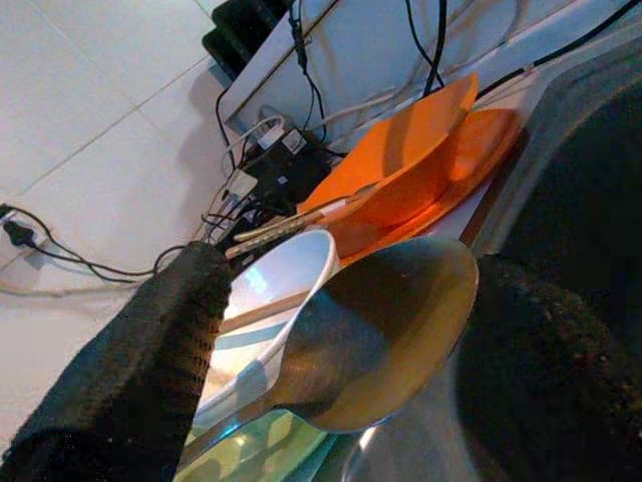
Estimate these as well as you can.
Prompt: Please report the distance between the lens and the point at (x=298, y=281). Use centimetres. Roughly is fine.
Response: Its depth is about 30 cm.

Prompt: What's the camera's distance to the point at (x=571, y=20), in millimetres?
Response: I'd say 381 mm.

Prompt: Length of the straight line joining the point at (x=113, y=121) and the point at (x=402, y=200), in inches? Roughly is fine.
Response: Close to 27 in.

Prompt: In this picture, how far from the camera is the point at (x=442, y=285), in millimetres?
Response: It's roughly 112 mm from the lens.

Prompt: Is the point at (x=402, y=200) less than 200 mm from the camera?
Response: nope

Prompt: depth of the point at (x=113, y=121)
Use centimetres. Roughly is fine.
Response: 77 cm.

